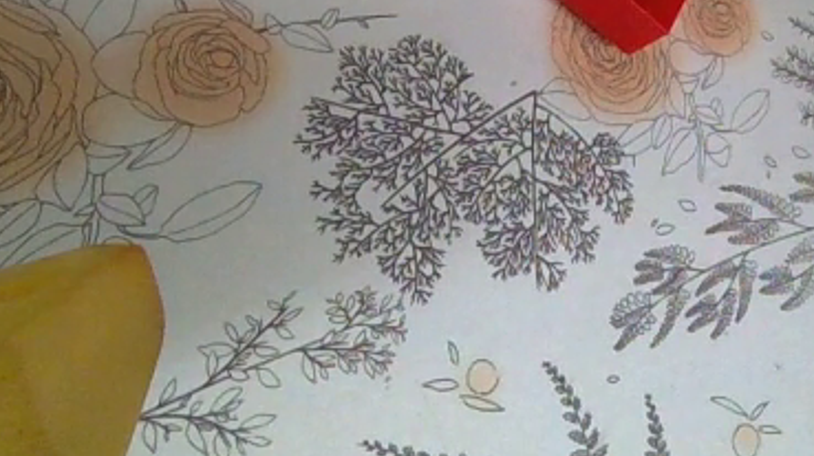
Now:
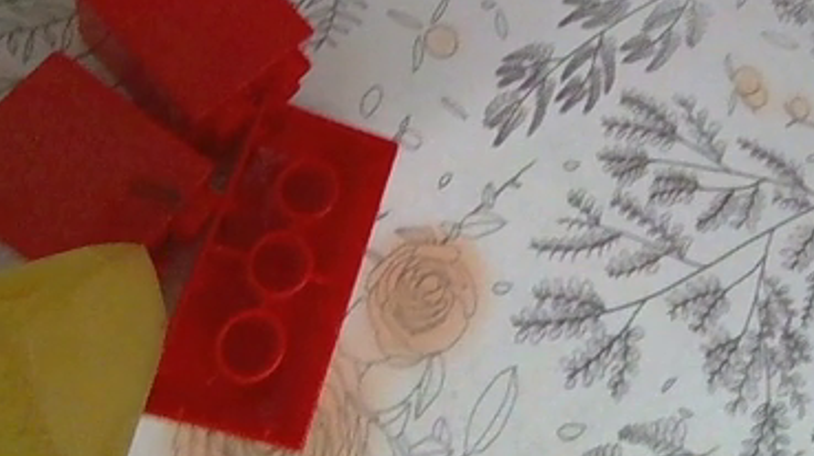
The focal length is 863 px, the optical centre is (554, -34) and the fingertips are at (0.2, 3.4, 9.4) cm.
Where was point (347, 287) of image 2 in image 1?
out of view
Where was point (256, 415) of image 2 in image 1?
[634, 8]
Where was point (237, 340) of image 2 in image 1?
out of view
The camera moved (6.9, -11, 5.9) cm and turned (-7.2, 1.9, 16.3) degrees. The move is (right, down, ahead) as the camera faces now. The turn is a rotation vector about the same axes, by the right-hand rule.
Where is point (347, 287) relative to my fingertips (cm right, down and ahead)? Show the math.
Match in image 1: out of view, so can't triangulate
Depth by eye: about 17.8 cm
Right of the camera = (x - centre x) * depth / focal length = (347 - 554) * 17.8 / 863 = -4.3 cm
Down from the camera = (y - centre y) * depth / focal length = (287 - (-34)) * 17.8 / 863 = 6.6 cm
From the fingertips = (right, down, depth) - fingertips = (-4.3, 6.6, 17.8) - (0.2, 3.4, 9.4) = (-4.5, 3.2, 8.4) cm
Between the fingers? no
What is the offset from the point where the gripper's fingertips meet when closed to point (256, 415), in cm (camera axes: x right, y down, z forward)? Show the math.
Match in image 1: (634, 8)
Lens distortion: small
With the camera's turn undone = (634, 8) rotated by (7.2, -1.9, -16.3) degrees = (599, -119)
Parallax in y = -119 - 415 = -534 px
Pixels from centre = -119 - (-34) = -85 px
Depth = (focal length * move down - pixels from centre * move ahead) / parallax = (863 * (-11) - (-85) * 5.9) / (-534) = (-9493 - (-501.5)) / (-534) = -8991.5 / (-534) = 16.8 cm
Right of the camera: about -5.9 cm
Down from the camera: about 8.9 cm
From the fingertips = (right, down, depth) - fingertips = (-5.9, 8.9, 16.8) - (0.2, 3.4, 9.4) = (-6.1, 5.5, 7.4) cm
Between the fingers? no
